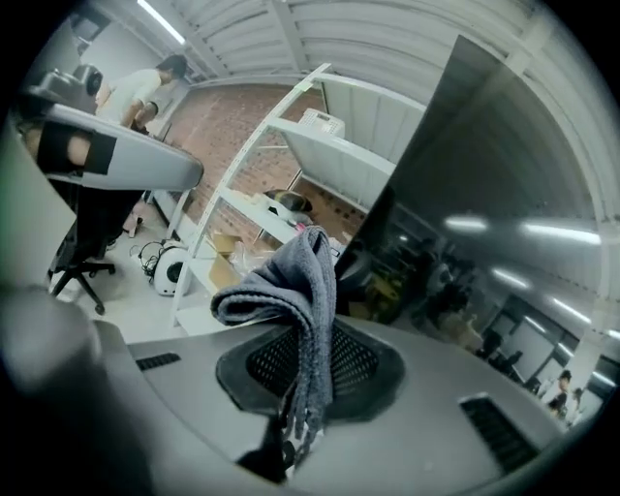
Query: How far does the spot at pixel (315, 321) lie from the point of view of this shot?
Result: ~8.4cm
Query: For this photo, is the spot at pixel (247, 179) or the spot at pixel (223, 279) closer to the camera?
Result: the spot at pixel (223, 279)
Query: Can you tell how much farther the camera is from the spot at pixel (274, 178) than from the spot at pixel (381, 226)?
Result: ~116.7cm
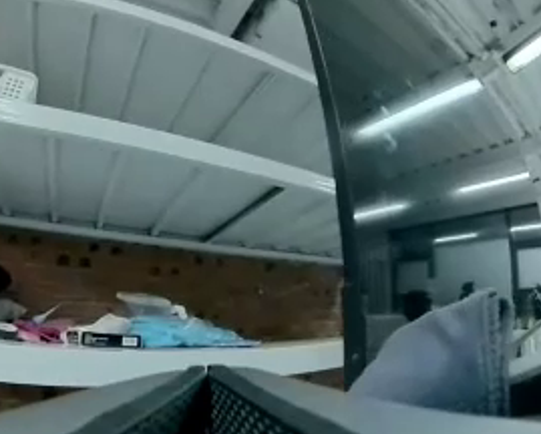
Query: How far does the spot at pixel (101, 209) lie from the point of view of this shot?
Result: ~83.8cm
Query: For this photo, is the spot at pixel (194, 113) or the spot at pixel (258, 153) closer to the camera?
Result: the spot at pixel (194, 113)
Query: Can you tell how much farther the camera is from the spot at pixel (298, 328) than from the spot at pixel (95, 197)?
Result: ~69.9cm
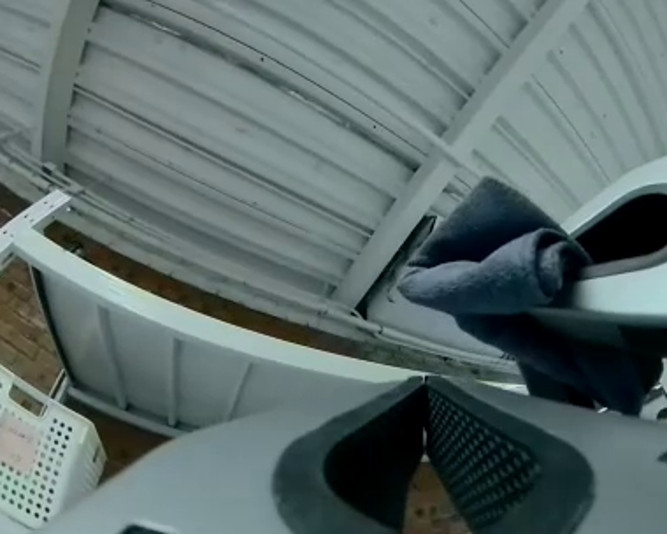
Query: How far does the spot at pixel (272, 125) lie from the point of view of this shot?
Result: ~123.8cm
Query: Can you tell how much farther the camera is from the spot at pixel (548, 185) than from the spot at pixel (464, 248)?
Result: ~116.7cm
